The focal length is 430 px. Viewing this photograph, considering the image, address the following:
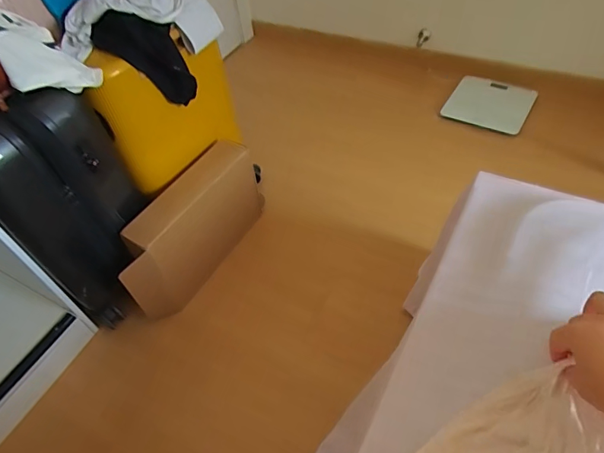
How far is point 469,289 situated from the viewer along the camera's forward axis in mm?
600

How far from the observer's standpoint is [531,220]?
0.65 meters

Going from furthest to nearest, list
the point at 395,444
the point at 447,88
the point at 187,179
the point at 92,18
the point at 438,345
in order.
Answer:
the point at 447,88 > the point at 187,179 > the point at 92,18 > the point at 438,345 > the point at 395,444

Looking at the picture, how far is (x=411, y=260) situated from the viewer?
1.20 m

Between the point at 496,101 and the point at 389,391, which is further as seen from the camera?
the point at 496,101

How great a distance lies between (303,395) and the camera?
1153 mm

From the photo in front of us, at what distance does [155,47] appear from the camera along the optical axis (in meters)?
0.84

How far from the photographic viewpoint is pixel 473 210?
69.7 cm

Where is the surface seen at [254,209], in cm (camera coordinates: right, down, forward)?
(-13.1, -4.8, 118.3)

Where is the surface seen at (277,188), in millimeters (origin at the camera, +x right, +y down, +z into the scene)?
(-74, -115, 1293)

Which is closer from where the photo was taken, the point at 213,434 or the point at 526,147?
the point at 213,434

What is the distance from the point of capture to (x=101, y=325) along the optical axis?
102.7 cm

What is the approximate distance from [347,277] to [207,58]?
2.164 feet

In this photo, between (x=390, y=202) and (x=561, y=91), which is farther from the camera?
(x=561, y=91)

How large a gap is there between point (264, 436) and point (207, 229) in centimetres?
55.6

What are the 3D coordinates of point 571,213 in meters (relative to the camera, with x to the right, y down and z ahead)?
(0.403, -0.019, 0.645)

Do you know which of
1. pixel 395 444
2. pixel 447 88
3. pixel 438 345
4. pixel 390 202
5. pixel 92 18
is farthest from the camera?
pixel 447 88

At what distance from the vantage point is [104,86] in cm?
78.8

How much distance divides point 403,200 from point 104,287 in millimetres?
845

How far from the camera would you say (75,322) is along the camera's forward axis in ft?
3.17

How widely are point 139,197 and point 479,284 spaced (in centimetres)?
73.7

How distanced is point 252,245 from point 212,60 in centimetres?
47.6

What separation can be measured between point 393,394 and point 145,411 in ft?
2.24
